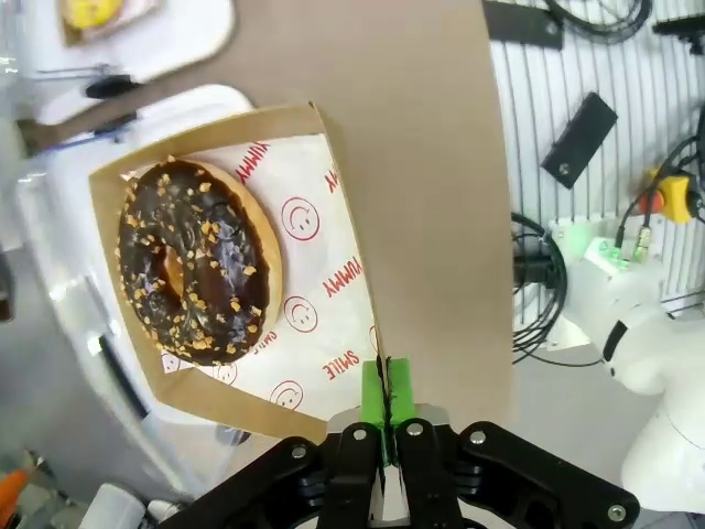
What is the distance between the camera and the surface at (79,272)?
Looks like 19.1 in.
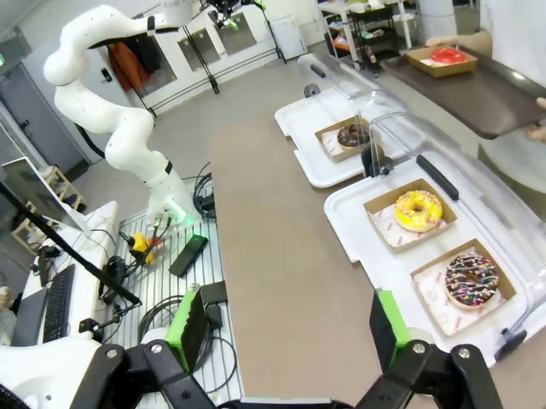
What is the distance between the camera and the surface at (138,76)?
Looks like 139.6 in.
